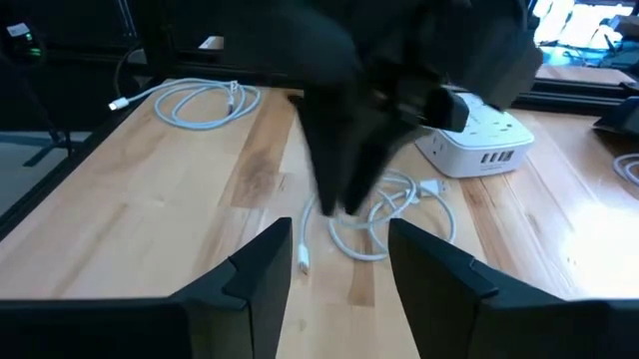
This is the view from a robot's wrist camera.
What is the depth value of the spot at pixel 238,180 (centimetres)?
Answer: 31.8 centimetres
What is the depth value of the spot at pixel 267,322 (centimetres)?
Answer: 7.1 centimetres
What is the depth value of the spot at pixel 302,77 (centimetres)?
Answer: 13.2 centimetres
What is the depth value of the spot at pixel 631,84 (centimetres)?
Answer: 48.4 centimetres
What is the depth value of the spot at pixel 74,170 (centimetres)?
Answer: 31.8 centimetres
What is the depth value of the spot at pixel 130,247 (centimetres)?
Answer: 25.4 centimetres
